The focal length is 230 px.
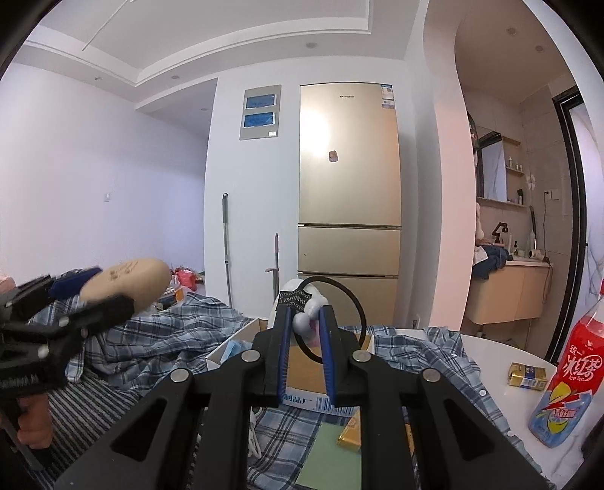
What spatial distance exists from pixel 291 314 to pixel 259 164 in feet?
5.794

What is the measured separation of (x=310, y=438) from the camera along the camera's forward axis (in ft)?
0.678

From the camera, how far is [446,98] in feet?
3.194

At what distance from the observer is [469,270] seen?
1.087m

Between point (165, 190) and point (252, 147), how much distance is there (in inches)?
73.87

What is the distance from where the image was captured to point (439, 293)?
1.144 m

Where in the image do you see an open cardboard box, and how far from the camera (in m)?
(302, 362), 0.382 m

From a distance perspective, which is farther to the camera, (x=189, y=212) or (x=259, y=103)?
(x=189, y=212)

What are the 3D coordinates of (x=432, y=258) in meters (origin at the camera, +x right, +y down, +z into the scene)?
(0.787, 0.043, 1.238)

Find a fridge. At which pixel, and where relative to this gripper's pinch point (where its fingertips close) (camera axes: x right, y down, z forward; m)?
(349, 211), offset (0.240, -0.237, 0.992)

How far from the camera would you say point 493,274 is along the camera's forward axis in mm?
1022

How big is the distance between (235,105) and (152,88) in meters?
1.210

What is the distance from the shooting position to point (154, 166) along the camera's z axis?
8.277 ft

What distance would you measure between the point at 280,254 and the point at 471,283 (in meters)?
1.370

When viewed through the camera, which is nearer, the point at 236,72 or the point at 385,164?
the point at 385,164

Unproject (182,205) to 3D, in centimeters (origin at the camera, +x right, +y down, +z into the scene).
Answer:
(-180.2, -70.5, 314.5)

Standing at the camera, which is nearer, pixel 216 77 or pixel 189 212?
pixel 216 77

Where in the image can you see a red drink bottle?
(569,380)

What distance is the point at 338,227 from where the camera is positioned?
114.2cm

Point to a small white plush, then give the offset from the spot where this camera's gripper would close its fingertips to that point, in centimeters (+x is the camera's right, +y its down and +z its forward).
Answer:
(305, 320), offset (0.1, 0.1, -0.7)

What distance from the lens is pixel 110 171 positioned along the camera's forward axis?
185.0 centimetres
